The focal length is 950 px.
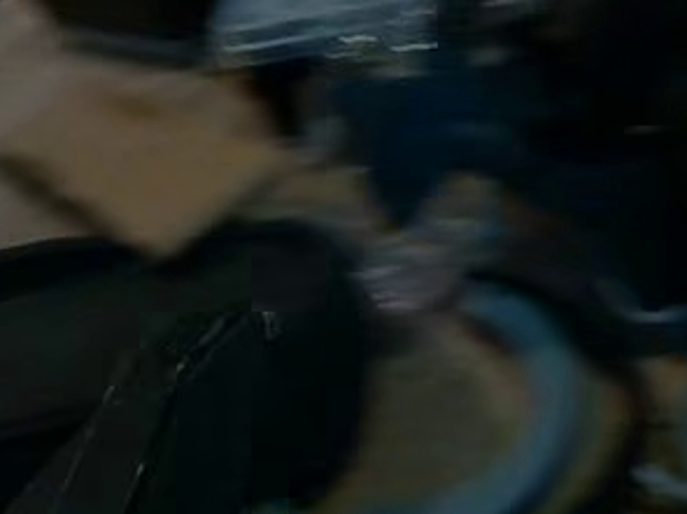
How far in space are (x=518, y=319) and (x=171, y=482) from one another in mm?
136

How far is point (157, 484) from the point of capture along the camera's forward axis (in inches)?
3.06

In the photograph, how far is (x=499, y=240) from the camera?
0.215 metres

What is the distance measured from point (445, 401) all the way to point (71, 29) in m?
0.233

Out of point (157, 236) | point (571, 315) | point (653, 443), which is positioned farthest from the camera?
point (157, 236)

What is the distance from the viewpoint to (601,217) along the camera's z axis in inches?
7.48

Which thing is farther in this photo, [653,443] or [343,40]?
[343,40]

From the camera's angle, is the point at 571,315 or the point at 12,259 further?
the point at 12,259

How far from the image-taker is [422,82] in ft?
0.615

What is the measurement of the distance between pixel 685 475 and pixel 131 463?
0.126 m

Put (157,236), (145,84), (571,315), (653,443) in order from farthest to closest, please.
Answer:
(145,84), (157,236), (571,315), (653,443)

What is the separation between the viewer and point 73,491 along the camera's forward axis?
0.076 meters

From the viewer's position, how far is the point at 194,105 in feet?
1.059

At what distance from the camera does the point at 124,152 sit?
0.896ft

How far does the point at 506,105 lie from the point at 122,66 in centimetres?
20.8

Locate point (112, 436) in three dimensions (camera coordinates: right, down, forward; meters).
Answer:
(-0.018, 0.014, 0.080)

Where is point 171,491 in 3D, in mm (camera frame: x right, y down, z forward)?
(-14, 19, 80)

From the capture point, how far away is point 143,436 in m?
0.080

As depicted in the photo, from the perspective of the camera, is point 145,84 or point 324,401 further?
point 145,84

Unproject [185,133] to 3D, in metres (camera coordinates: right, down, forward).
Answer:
(-0.043, -0.034, 0.269)

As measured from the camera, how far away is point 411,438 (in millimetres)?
202

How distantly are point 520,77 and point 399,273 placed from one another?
0.058 m

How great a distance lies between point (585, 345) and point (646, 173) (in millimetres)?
40
